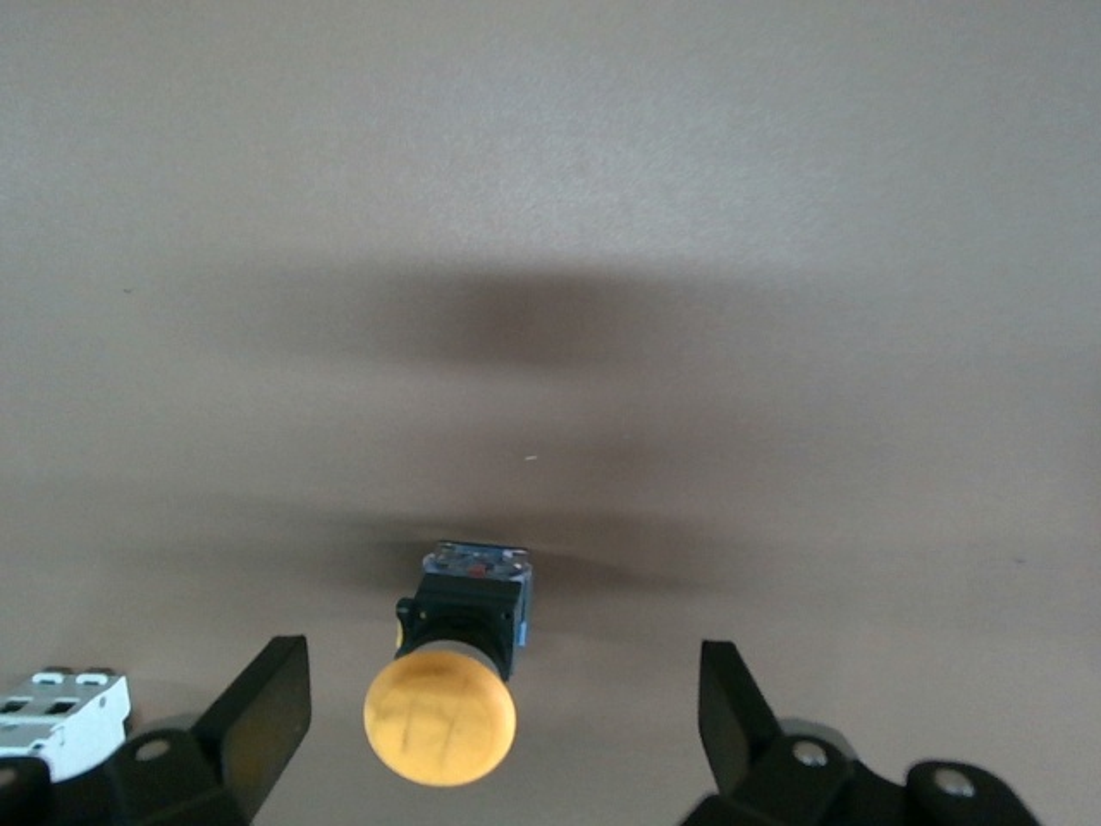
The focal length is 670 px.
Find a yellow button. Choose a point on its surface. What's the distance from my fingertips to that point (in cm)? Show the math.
Where the fingertips would meet: pixel (511, 658), depth ≈ 16.4 cm
Yellow button: pixel (437, 709), depth ≈ 16.6 cm
Forward = object depth − fingertip depth = 16.6 − 16.4 = 0.2 cm
Right of the fingertips ≈ -1.8 cm
Down from the fingertips ≈ 1.4 cm
Total distance = √(forward² + right² + down²) = √(0.2² + (-1.8)² + 1.4²) = 2.3 cm
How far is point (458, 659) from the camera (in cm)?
16.5
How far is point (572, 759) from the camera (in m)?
0.26
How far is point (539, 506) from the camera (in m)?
0.23
